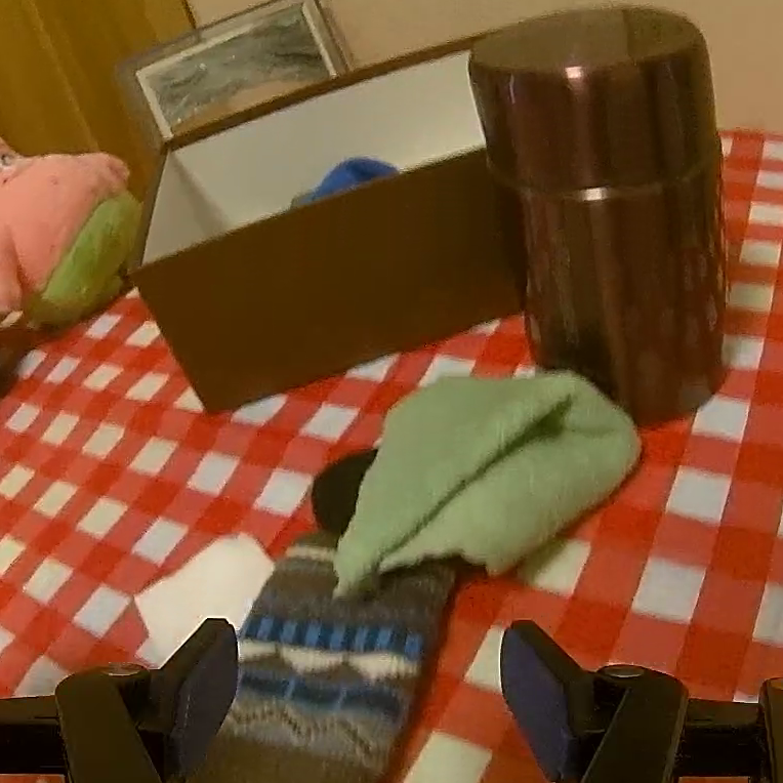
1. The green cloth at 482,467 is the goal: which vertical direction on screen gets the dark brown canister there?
down
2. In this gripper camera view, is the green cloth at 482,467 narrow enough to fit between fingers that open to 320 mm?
yes
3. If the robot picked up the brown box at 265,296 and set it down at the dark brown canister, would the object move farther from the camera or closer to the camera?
closer
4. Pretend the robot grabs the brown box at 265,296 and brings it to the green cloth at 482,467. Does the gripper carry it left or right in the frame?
right
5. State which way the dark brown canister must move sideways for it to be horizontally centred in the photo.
left
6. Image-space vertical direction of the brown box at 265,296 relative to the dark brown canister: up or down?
down
